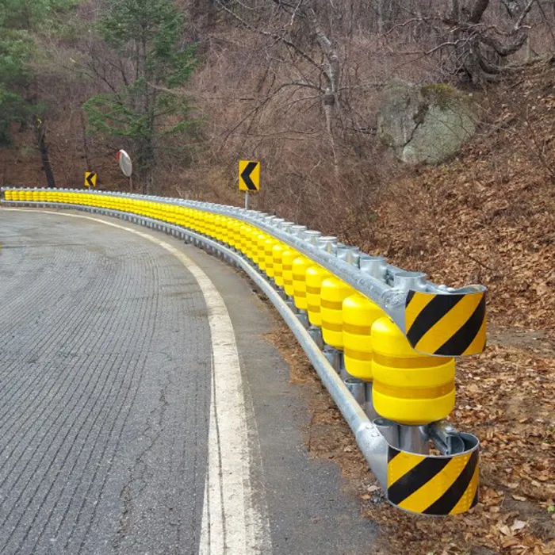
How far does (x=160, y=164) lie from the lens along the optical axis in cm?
3709

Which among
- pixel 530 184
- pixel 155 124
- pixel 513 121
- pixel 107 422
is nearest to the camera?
pixel 107 422

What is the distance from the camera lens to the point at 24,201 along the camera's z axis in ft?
109

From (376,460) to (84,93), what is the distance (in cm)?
4689

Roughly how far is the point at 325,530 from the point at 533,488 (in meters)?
1.09

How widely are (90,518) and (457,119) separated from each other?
1213cm

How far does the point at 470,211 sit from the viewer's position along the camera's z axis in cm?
1073

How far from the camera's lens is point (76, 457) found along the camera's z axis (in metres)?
3.56

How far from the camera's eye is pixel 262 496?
3082 mm

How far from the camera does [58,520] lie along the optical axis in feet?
9.52

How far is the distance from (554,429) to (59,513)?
2871 mm

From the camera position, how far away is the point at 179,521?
9.41ft

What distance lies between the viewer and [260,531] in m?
2.77

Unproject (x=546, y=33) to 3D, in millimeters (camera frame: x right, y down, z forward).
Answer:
(6877, -6229, 15961)

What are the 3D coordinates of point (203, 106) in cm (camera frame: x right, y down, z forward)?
(-274, -632, 2312)

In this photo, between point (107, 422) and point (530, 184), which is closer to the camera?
point (107, 422)

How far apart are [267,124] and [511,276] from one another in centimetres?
1205

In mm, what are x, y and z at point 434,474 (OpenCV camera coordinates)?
(634, 798, 2529)

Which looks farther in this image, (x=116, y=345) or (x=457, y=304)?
(x=116, y=345)

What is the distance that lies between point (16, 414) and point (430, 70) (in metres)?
14.3

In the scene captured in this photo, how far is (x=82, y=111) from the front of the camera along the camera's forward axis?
1783 inches

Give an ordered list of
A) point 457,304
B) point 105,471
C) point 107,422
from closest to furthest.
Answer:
point 457,304, point 105,471, point 107,422
